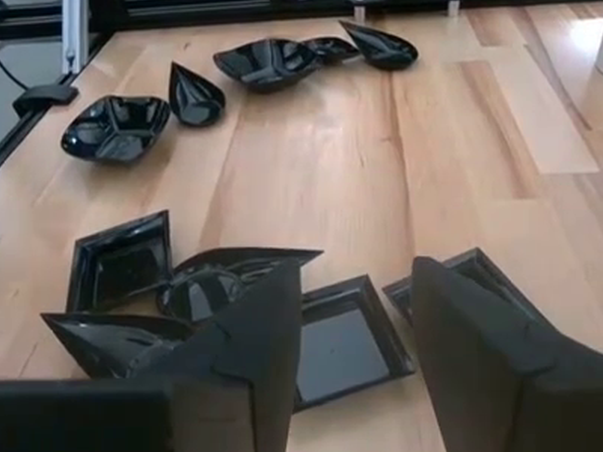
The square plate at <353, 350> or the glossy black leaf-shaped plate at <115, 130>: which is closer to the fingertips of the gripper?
the square plate
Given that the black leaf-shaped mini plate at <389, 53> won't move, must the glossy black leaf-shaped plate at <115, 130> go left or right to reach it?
right
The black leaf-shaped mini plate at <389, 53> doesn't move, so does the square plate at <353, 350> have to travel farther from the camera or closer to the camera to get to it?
farther
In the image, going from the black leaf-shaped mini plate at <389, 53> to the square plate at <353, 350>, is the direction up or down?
down
